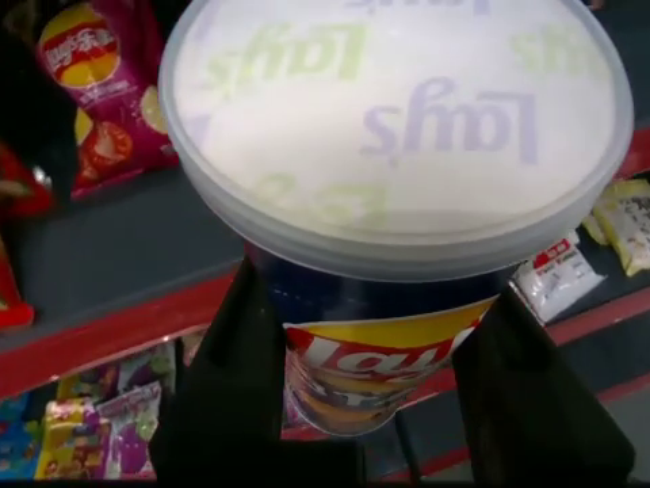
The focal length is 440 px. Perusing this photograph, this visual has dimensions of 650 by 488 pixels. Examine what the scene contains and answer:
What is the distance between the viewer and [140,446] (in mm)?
679

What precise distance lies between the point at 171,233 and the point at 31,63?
0.890ft

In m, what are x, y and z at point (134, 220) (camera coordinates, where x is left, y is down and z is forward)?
(0.184, -0.023, 0.431)

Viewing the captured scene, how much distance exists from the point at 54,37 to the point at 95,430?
1.946ft

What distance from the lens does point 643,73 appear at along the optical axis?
0.422 meters

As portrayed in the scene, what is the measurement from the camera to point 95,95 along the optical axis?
42.2 cm

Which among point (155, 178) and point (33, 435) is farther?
point (33, 435)

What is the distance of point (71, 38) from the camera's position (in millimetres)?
417

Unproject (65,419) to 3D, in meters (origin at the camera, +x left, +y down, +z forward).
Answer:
(0.435, 0.295, 0.737)

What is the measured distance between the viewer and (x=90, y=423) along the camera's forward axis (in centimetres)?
72.7

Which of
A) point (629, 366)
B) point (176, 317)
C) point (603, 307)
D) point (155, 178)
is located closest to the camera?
point (176, 317)

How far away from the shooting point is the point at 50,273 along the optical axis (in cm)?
40.4

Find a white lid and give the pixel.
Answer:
[398, 129]

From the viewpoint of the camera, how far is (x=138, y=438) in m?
0.687

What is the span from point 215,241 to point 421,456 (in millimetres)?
838

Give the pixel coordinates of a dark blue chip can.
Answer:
[370,359]

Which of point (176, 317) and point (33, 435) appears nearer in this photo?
point (176, 317)

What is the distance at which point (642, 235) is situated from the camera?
77.0cm

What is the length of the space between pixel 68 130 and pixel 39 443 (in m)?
0.523
